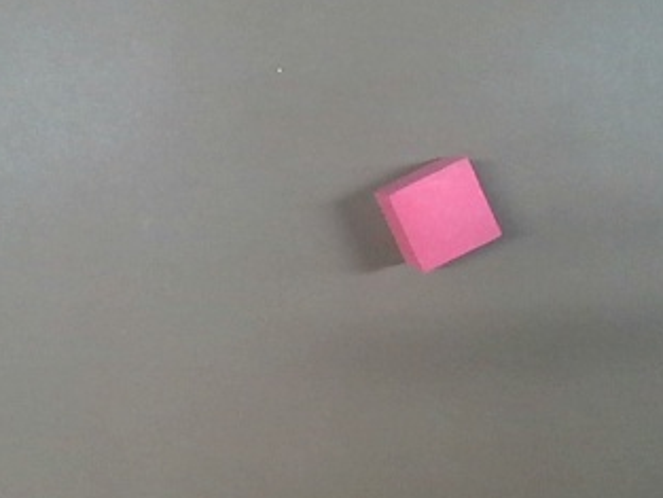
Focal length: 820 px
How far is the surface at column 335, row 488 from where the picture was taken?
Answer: 25.3 inches
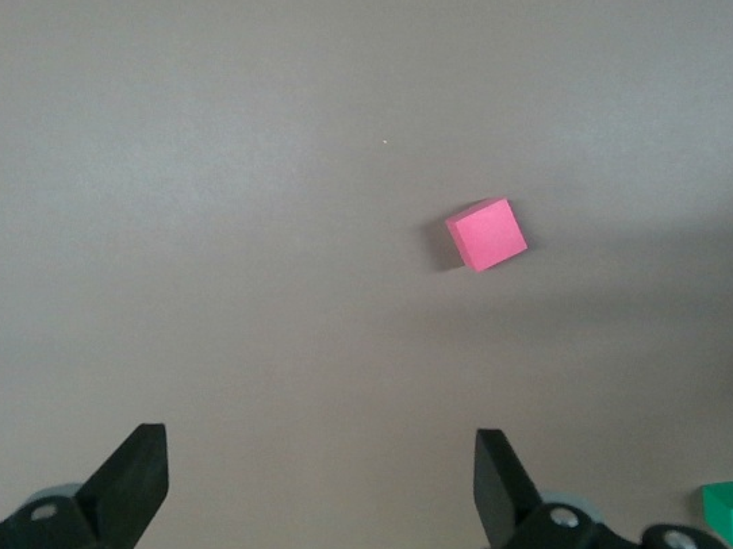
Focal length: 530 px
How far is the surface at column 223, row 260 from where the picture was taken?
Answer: 24.1 inches
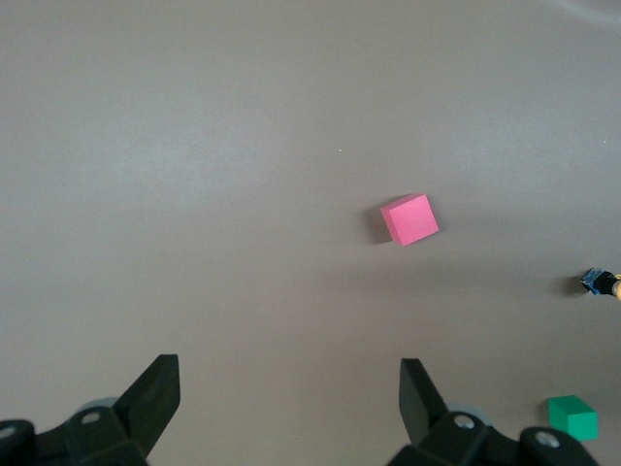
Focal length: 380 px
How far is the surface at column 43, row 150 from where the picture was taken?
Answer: 22.9 inches
